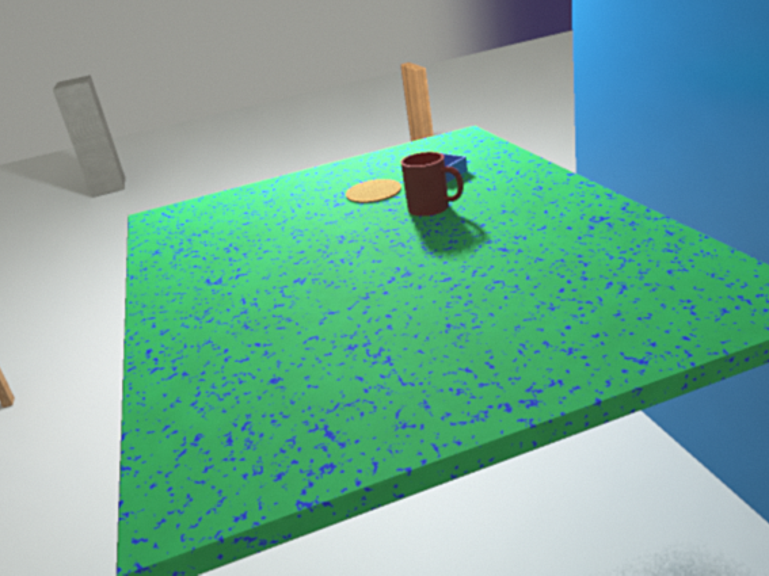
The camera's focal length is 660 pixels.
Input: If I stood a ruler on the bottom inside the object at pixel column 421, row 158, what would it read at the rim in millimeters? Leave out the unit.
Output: 82
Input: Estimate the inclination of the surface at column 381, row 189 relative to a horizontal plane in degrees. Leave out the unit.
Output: 0
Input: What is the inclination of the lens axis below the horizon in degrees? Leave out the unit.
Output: 29
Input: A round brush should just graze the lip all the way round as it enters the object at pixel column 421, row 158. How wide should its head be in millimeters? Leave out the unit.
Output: 64
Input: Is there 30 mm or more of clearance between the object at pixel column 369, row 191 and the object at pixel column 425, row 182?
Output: yep
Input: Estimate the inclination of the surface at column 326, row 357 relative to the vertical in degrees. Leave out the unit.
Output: 90
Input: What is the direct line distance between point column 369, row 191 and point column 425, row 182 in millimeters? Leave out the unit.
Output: 177
